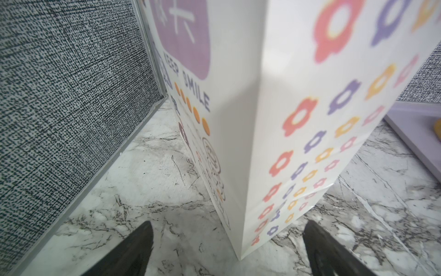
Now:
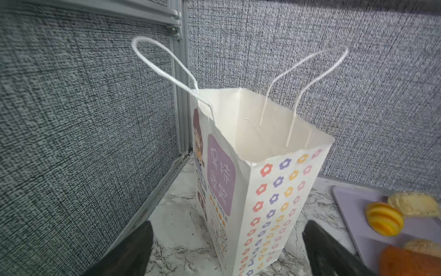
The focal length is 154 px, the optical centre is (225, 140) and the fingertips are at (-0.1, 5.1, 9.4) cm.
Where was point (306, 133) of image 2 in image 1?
out of view
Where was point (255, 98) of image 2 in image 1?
out of view
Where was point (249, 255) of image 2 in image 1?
[278, 199]
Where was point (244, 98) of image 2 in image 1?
out of view
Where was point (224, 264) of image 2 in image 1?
[227, 221]
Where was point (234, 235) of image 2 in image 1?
[237, 125]
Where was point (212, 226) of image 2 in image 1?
[200, 164]
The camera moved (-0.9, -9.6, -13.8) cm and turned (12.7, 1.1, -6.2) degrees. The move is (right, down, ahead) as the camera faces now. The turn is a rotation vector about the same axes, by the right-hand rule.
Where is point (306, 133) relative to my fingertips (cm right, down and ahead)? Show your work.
Match in image 1: out of view, so can't triangulate
Depth ≈ 20.5 cm
Right of the camera = (x − centre x) × depth ÷ focal length = (306 − 225) × 20.5 ÷ 154 = 10.8 cm
Down from the camera = (y − centre y) × depth ÷ focal length = (133 − 140) × 20.5 ÷ 154 = -0.9 cm
Offset = (right, down, depth) − fingertips = (10.8, -0.9, 20.5) − (-0.1, 5.1, 9.4) = (10.9, -6.0, 11.1) cm
Would the fingertips close on that exact spot? no
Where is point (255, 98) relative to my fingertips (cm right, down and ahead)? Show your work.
Match in image 1: out of view, so can't triangulate
Depth ≈ 30.2 cm
Right of the camera ≈ 5.8 cm
Down from the camera ≈ -7.7 cm
Offset = (right, down, depth) − fingertips = (5.8, -7.7, 30.2) − (-0.1, 5.1, 9.4) = (5.9, -12.8, 20.8) cm
Would the fingertips close on that exact spot? no
